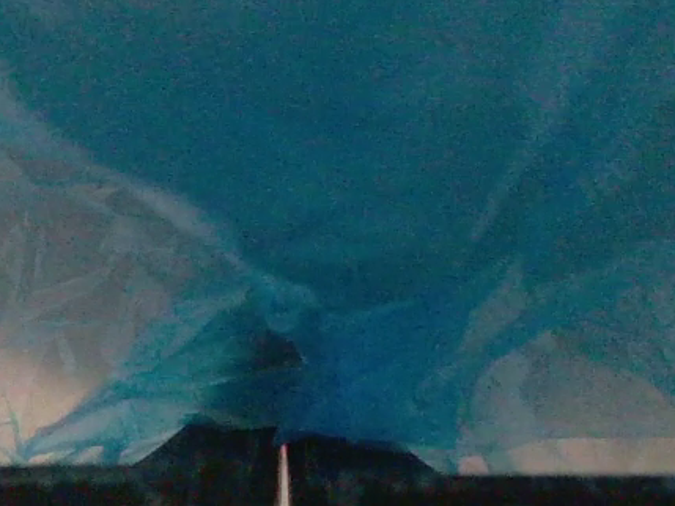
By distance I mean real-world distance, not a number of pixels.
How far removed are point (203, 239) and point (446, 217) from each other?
0.150 feet

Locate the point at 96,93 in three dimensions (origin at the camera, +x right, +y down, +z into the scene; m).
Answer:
(-0.040, -0.027, 0.111)

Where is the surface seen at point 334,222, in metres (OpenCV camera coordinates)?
(-0.001, -0.006, 0.126)

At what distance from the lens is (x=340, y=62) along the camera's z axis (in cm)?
10.8

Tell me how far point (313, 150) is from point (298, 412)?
0.154 feet

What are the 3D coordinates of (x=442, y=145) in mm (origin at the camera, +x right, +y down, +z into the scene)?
(18, -18, 118)

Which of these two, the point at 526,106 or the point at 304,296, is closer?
the point at 526,106

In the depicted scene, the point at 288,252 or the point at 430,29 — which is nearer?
the point at 430,29

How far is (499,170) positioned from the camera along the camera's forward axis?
4.74 inches

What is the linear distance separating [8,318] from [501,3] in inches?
4.50

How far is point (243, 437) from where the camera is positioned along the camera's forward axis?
0.087m

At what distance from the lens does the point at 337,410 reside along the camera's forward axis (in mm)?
98

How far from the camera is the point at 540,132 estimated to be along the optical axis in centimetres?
11.6

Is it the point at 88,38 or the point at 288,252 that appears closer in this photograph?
the point at 88,38

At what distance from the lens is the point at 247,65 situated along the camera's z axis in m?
0.108

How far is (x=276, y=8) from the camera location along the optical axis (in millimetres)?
101

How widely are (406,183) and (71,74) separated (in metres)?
0.060

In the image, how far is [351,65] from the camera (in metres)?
0.108

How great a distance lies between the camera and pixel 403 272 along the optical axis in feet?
0.434

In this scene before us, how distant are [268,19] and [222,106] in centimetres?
1.7
